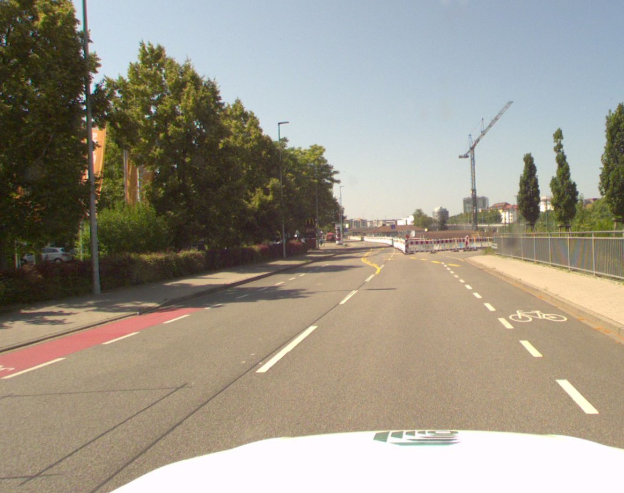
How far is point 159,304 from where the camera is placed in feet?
46.8

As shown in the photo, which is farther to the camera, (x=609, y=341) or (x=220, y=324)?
(x=220, y=324)

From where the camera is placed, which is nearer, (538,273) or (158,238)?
(538,273)

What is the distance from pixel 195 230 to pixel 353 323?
1854 cm

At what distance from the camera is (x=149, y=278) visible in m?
20.0

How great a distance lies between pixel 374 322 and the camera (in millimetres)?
9234

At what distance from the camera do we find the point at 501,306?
1039cm

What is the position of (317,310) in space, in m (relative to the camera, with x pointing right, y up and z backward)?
(0.20, -1.34, -11.36)

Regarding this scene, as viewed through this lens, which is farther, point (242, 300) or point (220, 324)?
point (242, 300)

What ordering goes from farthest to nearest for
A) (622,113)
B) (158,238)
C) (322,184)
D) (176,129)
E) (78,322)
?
(322,184)
(176,129)
(158,238)
(622,113)
(78,322)

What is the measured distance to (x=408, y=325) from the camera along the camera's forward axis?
28.5ft

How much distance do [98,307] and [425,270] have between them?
12.7m

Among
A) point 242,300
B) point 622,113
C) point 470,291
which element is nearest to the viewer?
point 470,291

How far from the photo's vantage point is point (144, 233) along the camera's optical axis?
76.2 ft

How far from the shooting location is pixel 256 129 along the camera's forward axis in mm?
40143

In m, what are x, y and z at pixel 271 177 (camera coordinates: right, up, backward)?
(-2.67, 5.07, -39.60)

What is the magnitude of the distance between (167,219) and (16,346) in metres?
17.2

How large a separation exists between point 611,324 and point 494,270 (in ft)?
39.2

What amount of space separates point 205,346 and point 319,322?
219 cm

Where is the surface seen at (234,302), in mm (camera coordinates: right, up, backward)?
(-1871, -1431, -14148)

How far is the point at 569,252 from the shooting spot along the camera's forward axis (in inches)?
641

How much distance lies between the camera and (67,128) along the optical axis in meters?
15.9

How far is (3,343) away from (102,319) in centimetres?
241
